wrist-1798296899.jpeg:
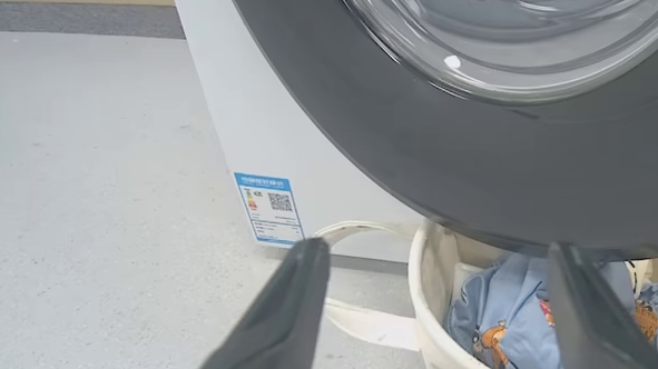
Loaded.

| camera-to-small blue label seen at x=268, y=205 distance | 67.8 cm |
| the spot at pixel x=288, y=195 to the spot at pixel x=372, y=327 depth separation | 24.3 cm |
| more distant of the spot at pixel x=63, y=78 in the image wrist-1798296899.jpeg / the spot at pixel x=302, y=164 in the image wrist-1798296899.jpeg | the spot at pixel x=63, y=78 in the image wrist-1798296899.jpeg |
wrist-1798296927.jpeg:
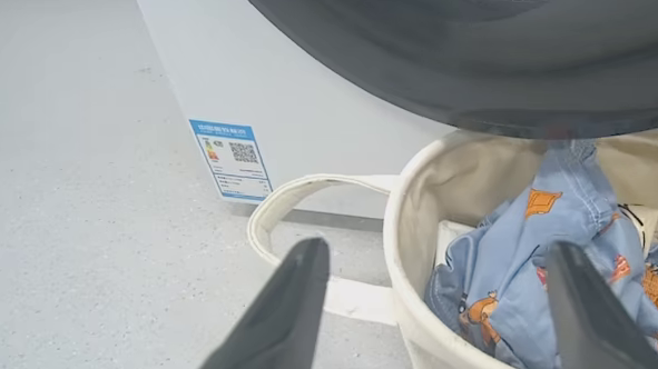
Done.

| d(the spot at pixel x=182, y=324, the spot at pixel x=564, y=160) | 41.6 cm |
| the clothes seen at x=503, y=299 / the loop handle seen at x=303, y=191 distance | 20.5 cm |
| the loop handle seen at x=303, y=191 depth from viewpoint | 45.1 cm |
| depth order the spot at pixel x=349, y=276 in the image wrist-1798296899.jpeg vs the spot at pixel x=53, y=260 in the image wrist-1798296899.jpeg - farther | the spot at pixel x=53, y=260 in the image wrist-1798296899.jpeg |
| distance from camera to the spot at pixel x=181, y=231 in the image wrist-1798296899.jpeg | 83.3 cm |
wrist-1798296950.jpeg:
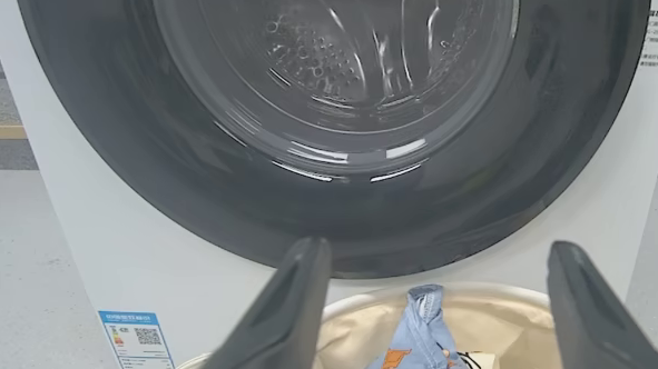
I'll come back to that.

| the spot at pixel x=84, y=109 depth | 50.5 cm |
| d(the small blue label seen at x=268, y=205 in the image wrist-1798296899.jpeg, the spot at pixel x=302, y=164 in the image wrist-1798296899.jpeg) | 9.1 cm |
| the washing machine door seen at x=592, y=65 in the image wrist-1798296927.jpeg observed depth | 34.2 cm |
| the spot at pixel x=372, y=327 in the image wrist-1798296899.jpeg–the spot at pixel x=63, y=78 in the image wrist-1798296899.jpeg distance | 111.5 cm |
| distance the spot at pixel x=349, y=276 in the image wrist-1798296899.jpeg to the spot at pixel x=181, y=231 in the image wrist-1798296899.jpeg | 27.5 cm |
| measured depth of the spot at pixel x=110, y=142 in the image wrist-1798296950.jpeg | 51.8 cm |
